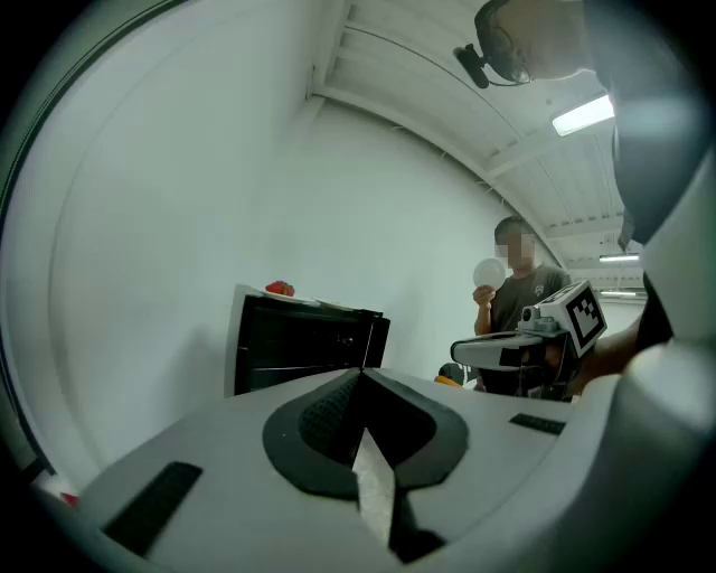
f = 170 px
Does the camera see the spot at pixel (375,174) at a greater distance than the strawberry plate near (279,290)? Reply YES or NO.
YES
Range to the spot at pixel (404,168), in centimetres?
It's about 129.5 centimetres away.
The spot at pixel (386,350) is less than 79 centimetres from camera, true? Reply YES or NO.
NO
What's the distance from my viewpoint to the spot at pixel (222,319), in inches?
Estimated at 33.0 inches.
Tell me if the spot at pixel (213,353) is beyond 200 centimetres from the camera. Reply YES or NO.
NO
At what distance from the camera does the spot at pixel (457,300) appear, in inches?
I'd estimate 59.2 inches.
